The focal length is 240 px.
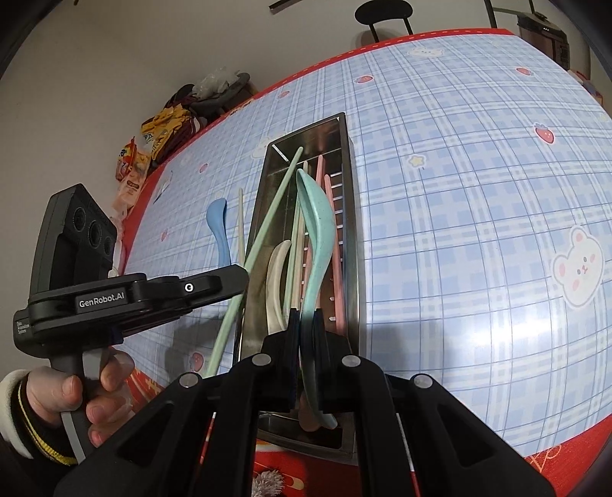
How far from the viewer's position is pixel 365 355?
0.15 meters

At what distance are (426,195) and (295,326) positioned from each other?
0.15m

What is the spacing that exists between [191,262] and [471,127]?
39.3 centimetres

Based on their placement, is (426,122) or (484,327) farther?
(426,122)

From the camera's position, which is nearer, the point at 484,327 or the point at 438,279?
the point at 484,327

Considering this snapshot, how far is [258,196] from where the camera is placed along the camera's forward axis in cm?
22.0

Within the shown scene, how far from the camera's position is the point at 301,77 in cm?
40.2

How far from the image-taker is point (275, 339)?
94 millimetres

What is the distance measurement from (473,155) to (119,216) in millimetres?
1073

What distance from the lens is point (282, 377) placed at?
0.07 m

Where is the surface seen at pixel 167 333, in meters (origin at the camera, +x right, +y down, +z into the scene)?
(-0.203, 0.117, 0.292)

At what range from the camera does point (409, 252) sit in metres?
0.17

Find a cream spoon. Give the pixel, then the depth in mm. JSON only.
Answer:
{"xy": [277, 267], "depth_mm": 194}

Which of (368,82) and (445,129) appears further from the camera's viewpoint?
(368,82)

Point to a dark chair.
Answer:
(382, 15)

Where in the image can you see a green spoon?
[315, 229]

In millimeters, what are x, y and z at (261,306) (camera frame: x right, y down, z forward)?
(-35, 43, 187)

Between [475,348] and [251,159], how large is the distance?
14.39 inches

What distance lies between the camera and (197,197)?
0.40 m

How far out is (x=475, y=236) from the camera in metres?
0.14
